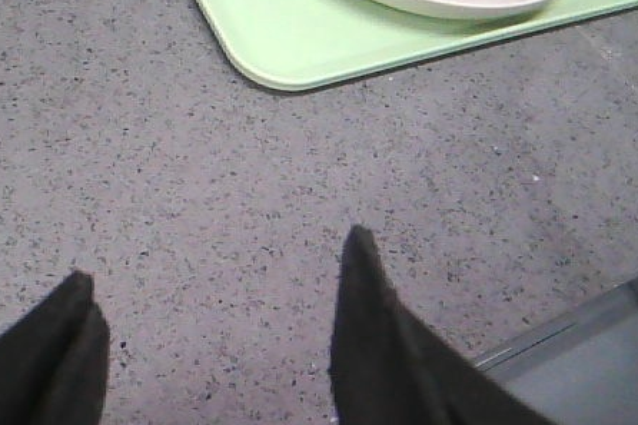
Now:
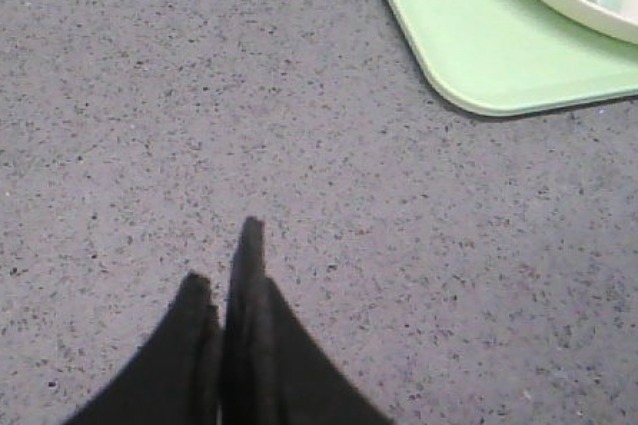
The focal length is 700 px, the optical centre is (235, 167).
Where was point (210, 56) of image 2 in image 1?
[5, 49]
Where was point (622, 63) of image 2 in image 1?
[406, 32]
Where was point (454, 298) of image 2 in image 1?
[263, 268]
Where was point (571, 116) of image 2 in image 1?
[364, 85]
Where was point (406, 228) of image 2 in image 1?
[216, 206]
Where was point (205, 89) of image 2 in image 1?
[1, 84]
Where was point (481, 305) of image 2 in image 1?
[289, 272]
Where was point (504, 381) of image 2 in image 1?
[313, 341]
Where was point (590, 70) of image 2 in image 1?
[378, 41]
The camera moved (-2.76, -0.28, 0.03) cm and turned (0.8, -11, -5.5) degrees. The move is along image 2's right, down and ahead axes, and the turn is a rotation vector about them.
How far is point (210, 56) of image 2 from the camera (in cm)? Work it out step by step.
Match in image 1: (5, 49)
Lens distortion: small
Corrected for the turn = (5, 49) rotated by (-0.8, 11, 5.5) degrees = (158, 49)
Parallax in x = 158 - 210 = -52 px
Pixels from centre = 158 - 235 = -77 px
Depth = (focal length * move right - pixels from centre * move ahead) / parallax = (700 * (-2.76) - (-77) * 0.03) / (-52) = (-1932 - (-2.31)) / (-52) = -1929.69 / (-52) = 37.1 cm
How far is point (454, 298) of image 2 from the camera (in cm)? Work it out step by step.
Match in image 1: (263, 268)
Lens distortion: small
Corrected for the turn = (263, 268) rotated by (-0.8, 11, 5.5) degrees = (390, 290)
Parallax in x = 390 - 454 = -64 px
Pixels from centre = 390 - 235 = 155 px
Depth = (focal length * move right - pixels from centre * move ahead) / parallax = (700 * (-2.76) - 155 * 0.03) / (-64) = (-1932 - 4.65) / (-64) = -1936.65 / (-64) = 30.3 cm
